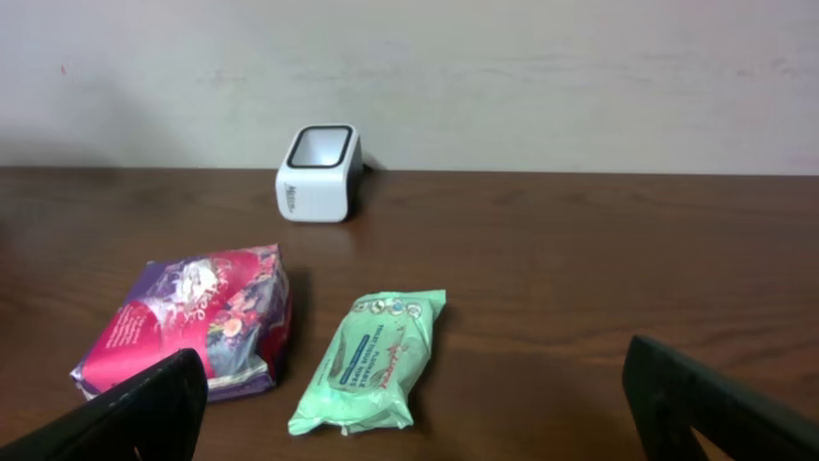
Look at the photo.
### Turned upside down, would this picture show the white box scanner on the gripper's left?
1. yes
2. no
2

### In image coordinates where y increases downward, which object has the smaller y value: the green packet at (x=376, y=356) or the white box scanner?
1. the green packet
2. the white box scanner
2

